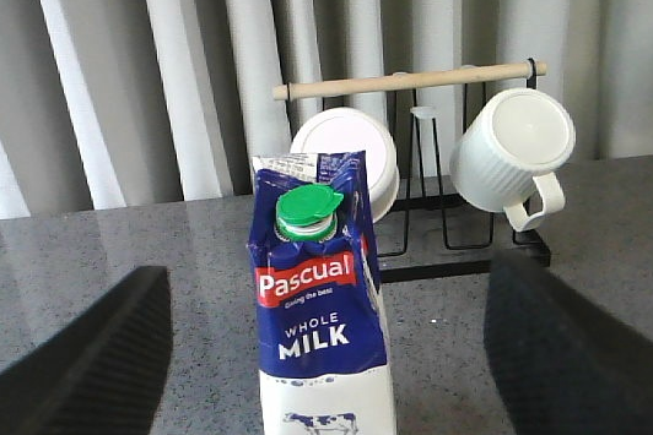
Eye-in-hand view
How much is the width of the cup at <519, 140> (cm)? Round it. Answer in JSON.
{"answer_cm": 8}
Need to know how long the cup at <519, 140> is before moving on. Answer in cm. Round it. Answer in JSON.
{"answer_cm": 11}
